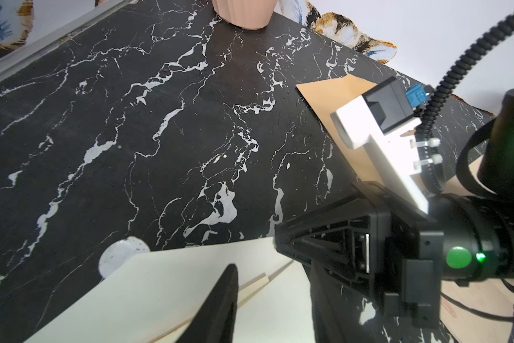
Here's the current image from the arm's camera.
How big is the sideways gap from the hand to the envelope at column 164, row 283, and which way? Measure in inches. Return JSON. Use signs: + is right.
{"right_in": -3.2}
How much more forward travel do the fingers need to be level with the envelope at column 164, row 283? Measure in inches. Return JSON.
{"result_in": 1.2}
In the hand cam, gripper up or down to aim squarely at the envelope at column 164, row 283? Return JSON.
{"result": "down"}
